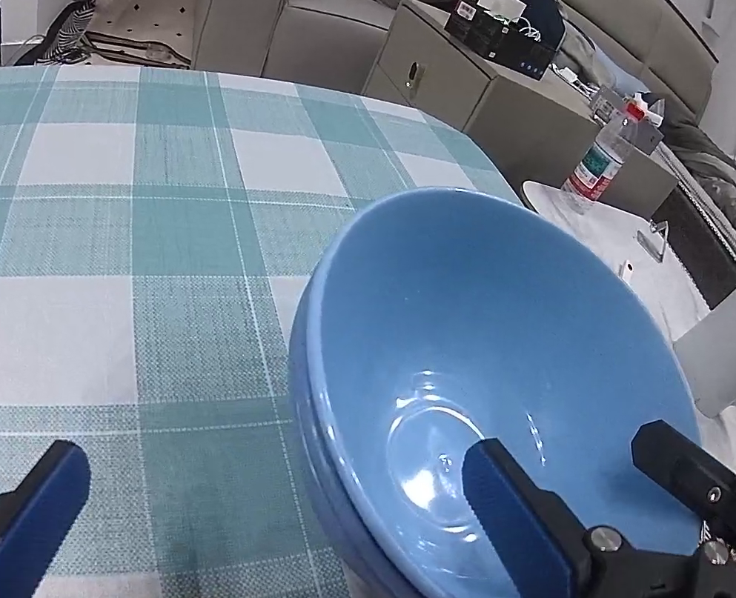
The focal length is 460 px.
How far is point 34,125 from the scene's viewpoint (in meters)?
0.244

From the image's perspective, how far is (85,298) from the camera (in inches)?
7.37

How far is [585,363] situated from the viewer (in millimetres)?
194

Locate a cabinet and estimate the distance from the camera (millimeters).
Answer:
(468, 72), 698 millimeters

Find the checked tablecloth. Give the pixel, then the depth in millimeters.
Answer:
[24,235], 191 millimeters

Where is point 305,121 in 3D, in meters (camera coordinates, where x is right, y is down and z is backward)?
(-0.049, -0.154, -0.371)

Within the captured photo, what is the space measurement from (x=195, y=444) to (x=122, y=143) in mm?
217

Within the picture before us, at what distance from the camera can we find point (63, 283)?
0.186m

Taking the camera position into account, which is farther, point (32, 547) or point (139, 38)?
point (139, 38)

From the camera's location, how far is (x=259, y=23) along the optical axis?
39.01 inches

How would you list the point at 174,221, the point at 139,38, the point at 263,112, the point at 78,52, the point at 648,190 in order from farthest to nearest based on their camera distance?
1. the point at 139,38
2. the point at 78,52
3. the point at 648,190
4. the point at 263,112
5. the point at 174,221

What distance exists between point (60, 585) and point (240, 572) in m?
0.070

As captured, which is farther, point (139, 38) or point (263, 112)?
point (139, 38)

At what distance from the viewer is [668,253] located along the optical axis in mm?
917

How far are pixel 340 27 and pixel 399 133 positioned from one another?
83.9 cm

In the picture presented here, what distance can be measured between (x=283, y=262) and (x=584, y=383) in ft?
0.567

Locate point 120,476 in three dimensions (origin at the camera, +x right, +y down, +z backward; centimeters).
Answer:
(-9.4, 7.0, -14.8)

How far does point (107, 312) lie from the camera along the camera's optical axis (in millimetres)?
189

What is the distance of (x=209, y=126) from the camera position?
0.314 m
